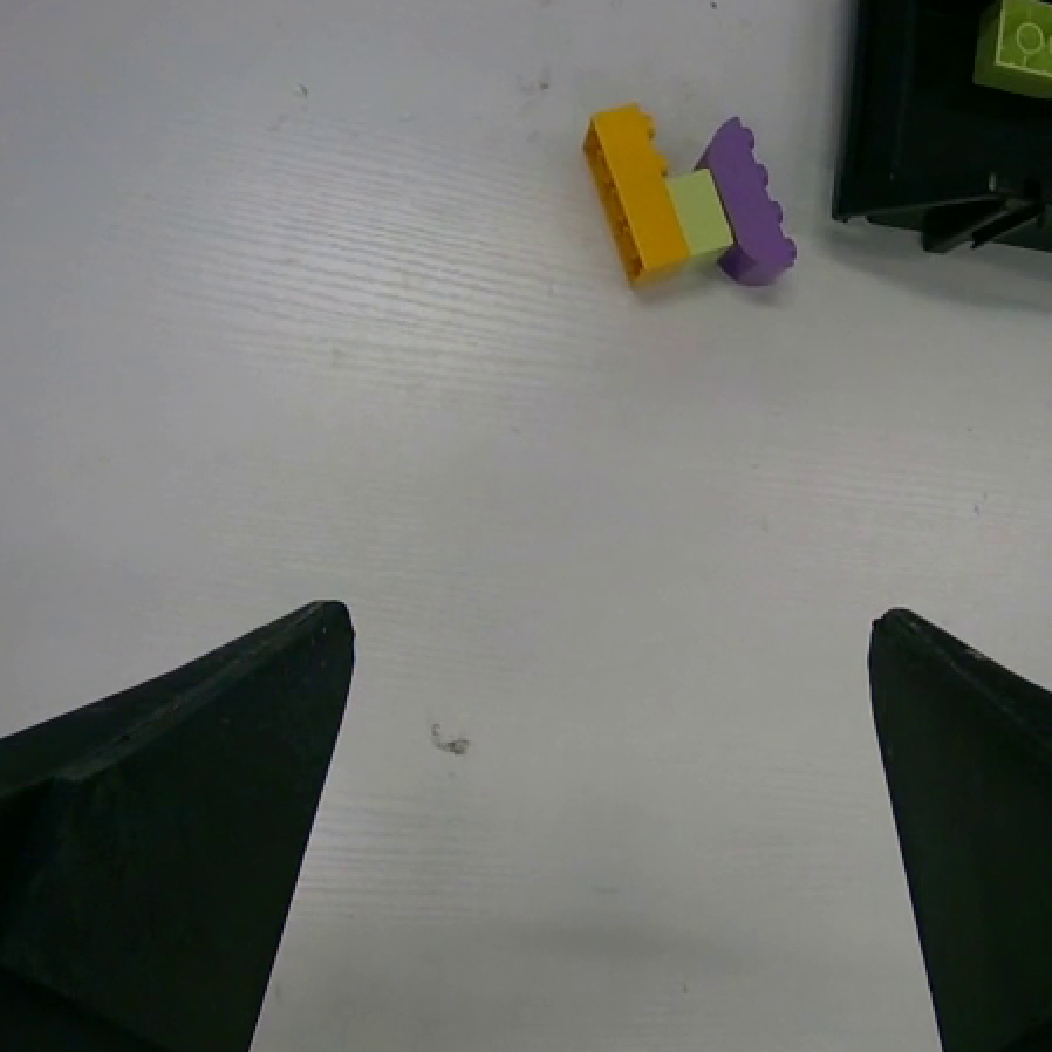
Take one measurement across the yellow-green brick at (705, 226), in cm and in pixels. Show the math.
Real size ≈ 3.6 cm
Edge pixels: (686, 173), (717, 259)
Size in the image = √((717 - 686)² + (259 - 173)²) = 91 px
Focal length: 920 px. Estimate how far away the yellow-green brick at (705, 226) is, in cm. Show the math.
Depth = focal length × real size / size in the image = 920 × 3.6 / 91 = 36.4 cm
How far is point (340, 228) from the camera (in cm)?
36.4
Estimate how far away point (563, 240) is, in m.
0.380
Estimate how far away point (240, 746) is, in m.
0.109
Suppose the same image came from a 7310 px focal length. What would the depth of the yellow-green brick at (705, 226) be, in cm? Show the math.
Depth = focal length × real size / size in the image = 7310 × 3.6 / 91 = 289.2 cm
